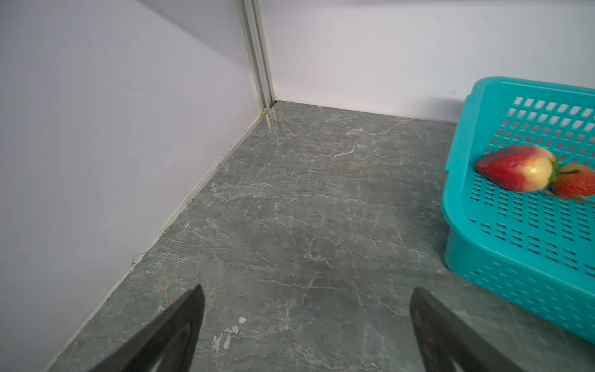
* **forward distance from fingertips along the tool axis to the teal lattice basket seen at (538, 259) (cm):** 3.5
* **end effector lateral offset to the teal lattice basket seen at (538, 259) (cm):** 15.2 to the right
